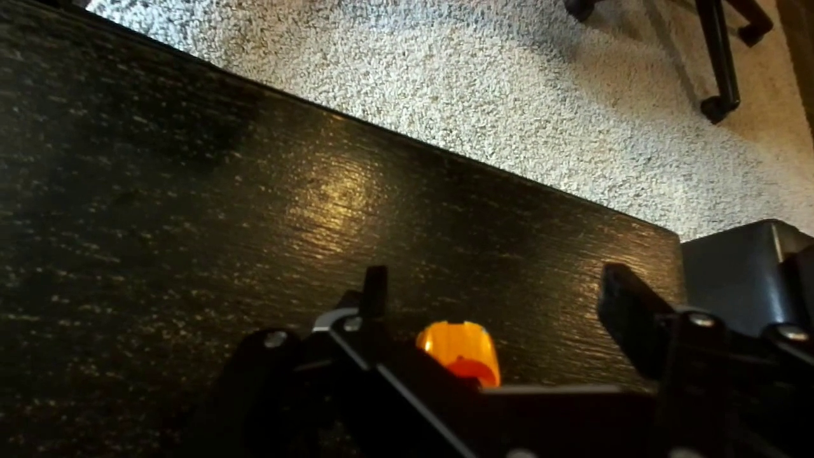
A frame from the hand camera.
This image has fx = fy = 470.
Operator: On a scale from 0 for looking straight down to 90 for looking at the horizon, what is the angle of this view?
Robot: 29°
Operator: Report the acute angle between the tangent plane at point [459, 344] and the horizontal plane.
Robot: 30°
